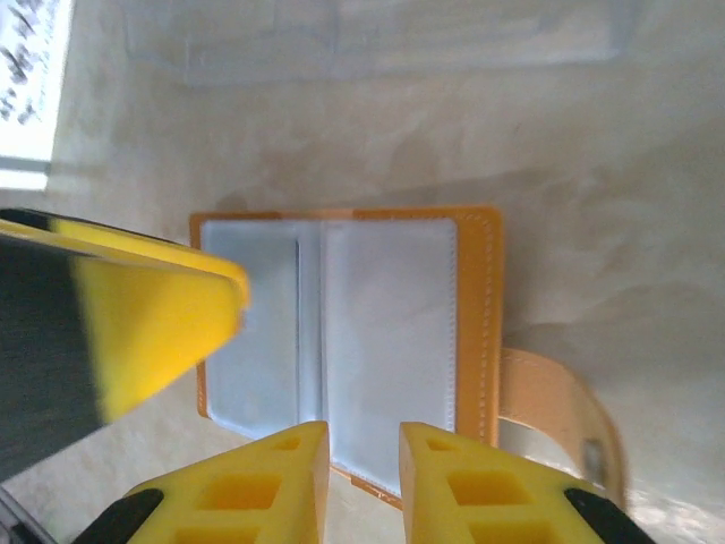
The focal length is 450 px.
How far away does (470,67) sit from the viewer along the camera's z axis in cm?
13.8

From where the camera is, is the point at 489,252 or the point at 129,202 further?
the point at 129,202

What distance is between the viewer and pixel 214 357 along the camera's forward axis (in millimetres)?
208

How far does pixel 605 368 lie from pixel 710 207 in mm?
48

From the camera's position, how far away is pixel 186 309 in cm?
10.4

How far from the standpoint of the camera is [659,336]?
0.373ft

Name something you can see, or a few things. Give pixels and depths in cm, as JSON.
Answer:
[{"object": "clouded pockets", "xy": [385, 329], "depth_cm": 15.3}]

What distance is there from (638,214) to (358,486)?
5.31 inches

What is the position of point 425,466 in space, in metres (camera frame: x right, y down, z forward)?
(0.010, 0.030, 0.071)

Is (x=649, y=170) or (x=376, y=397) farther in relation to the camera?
(x=376, y=397)

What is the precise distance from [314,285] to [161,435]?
17.3 cm

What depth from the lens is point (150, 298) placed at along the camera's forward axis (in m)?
0.097

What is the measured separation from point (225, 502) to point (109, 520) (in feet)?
0.058

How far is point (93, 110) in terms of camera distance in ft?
0.954

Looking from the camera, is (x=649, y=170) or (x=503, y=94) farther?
(x=503, y=94)

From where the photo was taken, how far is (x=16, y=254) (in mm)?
84

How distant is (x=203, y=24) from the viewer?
215 millimetres

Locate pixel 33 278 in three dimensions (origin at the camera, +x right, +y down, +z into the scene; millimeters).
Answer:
(-63, 0, 85)
